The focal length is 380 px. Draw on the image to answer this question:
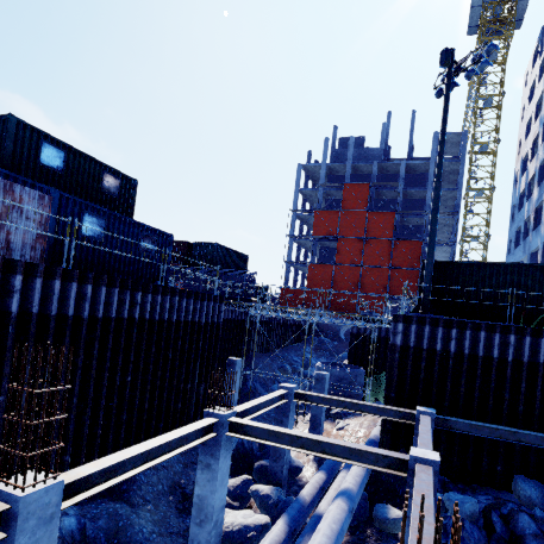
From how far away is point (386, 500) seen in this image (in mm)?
13254

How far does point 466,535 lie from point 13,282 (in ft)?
47.9

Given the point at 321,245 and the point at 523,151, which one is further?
the point at 321,245

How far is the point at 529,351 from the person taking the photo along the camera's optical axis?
513 inches

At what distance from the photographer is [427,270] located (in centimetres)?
1550

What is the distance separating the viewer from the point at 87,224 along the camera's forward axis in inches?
558

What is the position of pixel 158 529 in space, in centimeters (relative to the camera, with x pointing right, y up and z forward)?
(-332, -763, 1081)

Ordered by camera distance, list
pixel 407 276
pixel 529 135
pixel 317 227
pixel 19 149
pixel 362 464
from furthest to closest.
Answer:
pixel 317 227 > pixel 407 276 > pixel 529 135 > pixel 19 149 > pixel 362 464

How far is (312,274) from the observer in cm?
5646

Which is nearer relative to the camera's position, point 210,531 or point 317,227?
point 210,531

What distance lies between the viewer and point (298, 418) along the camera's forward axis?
2406 centimetres

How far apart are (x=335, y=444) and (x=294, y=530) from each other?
4.32m

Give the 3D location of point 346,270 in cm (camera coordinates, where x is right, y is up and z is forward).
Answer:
(1097, -5, 5450)

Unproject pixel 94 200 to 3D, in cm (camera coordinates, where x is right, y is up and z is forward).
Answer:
(-763, 299, 1754)

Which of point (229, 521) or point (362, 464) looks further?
point (229, 521)

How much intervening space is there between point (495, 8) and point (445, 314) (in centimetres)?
4351

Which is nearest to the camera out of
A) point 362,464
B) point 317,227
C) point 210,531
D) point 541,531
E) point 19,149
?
point 362,464

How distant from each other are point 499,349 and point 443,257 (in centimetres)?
4979

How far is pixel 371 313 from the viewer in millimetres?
28086

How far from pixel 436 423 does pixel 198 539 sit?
805 centimetres

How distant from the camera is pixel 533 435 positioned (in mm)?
10805

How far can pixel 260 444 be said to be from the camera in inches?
655

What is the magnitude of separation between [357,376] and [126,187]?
1726cm
